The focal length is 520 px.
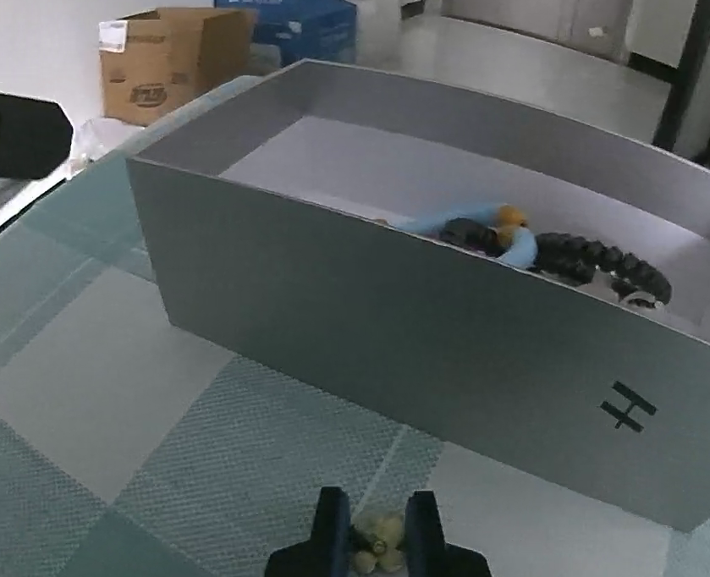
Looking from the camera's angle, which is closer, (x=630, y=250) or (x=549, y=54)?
(x=630, y=250)

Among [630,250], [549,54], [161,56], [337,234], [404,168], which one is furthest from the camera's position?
[549,54]

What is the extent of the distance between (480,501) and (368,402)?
0.041 m

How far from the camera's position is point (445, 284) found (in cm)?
10.3

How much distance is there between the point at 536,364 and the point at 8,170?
4.74 inches

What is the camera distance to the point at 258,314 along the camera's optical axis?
139 millimetres

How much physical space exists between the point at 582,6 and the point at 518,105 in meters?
2.242

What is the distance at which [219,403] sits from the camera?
145 mm

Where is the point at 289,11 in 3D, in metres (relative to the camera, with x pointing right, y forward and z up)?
(-0.148, 1.040, 0.626)

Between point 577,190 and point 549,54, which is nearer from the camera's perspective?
point 577,190

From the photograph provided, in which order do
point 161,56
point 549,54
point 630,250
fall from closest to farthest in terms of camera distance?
point 630,250 < point 161,56 < point 549,54

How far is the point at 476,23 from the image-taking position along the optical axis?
211.6 cm

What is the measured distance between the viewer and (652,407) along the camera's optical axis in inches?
3.70

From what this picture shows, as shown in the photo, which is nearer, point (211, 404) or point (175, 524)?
point (175, 524)

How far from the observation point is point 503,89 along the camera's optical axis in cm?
147.7

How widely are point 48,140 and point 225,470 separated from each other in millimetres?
95

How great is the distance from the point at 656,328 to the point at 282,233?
0.264ft

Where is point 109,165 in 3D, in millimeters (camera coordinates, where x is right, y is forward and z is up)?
(-130, 251, 69)

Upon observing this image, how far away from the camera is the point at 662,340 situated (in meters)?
0.085

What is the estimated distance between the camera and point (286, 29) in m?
1.069

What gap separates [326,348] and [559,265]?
78 millimetres

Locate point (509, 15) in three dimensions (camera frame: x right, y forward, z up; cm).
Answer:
(66.5, 203.1, 125.2)

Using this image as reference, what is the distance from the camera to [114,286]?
0.182 m
